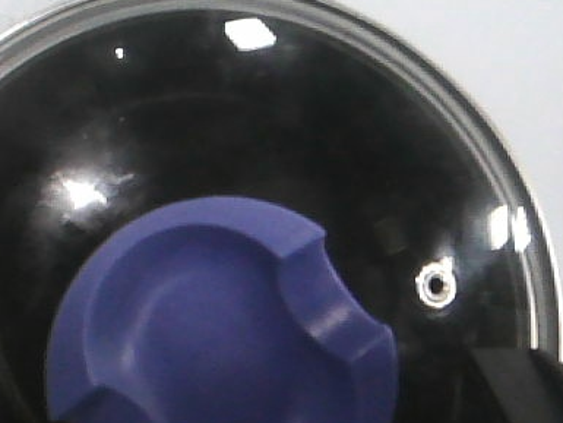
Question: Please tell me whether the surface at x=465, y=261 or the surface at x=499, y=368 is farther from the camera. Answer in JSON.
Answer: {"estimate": "surface at x=465, y=261"}

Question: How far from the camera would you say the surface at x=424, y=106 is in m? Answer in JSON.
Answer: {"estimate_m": 0.183}

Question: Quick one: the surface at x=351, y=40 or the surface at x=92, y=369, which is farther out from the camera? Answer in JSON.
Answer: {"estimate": "surface at x=351, y=40"}

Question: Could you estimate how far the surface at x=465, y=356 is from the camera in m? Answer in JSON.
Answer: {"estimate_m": 0.104}

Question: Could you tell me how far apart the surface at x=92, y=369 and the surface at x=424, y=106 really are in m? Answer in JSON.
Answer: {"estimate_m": 0.107}

